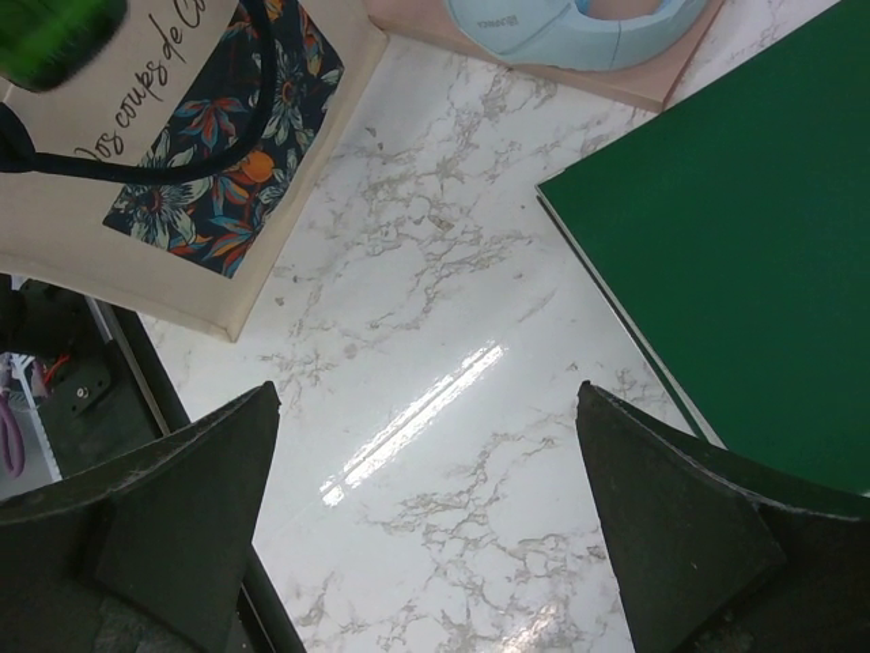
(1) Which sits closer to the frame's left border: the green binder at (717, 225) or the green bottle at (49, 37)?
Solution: The green bottle
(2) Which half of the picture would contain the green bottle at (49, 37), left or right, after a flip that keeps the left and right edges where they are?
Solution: Left
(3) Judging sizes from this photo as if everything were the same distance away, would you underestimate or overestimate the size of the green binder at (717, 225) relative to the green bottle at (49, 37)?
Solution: Underestimate
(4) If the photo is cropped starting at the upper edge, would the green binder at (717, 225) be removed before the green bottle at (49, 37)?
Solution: No
